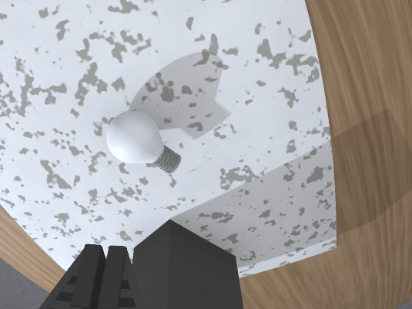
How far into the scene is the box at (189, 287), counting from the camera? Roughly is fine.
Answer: 20 cm.
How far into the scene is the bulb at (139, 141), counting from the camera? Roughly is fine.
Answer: 16 cm.
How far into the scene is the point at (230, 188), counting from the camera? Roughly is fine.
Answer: 22 cm.
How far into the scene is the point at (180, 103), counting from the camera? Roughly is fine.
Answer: 18 cm.
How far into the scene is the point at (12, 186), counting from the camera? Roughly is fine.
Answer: 21 cm.
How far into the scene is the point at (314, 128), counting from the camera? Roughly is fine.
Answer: 20 cm.
